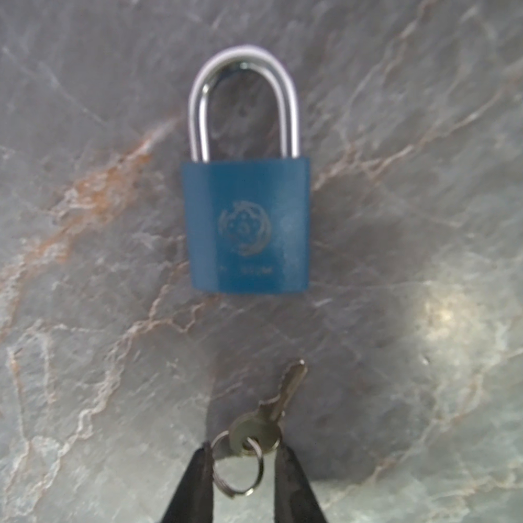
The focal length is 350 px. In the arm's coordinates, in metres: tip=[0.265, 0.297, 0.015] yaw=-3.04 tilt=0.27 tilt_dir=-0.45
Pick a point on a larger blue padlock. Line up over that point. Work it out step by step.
Larger blue padlock: pixel (245, 199)
Where the gripper would land: (241, 455)
Offset right in the image: about 0.003 m
Offset up in the image: about 0.068 m
Image right, in the arm's axes = (cos(yaw), sin(yaw)) = (cos(-3.04), sin(-3.04)) = (-0.995, -0.101)
Image up, in the arm's axes = (-sin(yaw), cos(yaw)) = (0.101, -0.995)
Move = offset right * image right + offset up * image up = 0.003 * (-0.995, -0.101) + 0.068 * (0.101, -0.995) = (0.004, -0.068) m
Target = tip + move = (0.265, 0.297) + (0.004, -0.068) = (0.269, 0.229) m
Distance to move = sqrt(0.004^2 + (-0.068)^2) = 0.068 m
Lined up before the move (within 0.02 m)? 0.068 >= 0.02, so no
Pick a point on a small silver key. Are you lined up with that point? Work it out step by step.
Small silver key: pixel (259, 426)
Where the gripper would land: (241, 455)
Offset right in the image: about 0.005 m
Offset up in the image: about 0.011 m
Image right, in the arm's axes = (cos(yaw), sin(yaw)) = (cos(-3.04), sin(-3.04)) = (-0.995, -0.101)
Image up, in the arm's axes = (-sin(yaw), cos(yaw)) = (0.101, -0.995)
Move = offset right * image right + offset up * image up = 0.005 * (-0.995, -0.101) + 0.011 * (0.101, -0.995) = (-0.004, -0.011) m
Target = tip + move = (0.265, 0.297) + (-0.004, -0.011) = (0.261, 0.286) m
Distance to move = sqrt((-0.004)^2 + (-0.011)^2) = 0.012 m
Lined up (within 0.02 m)? 0.012 < 0.02, so yes
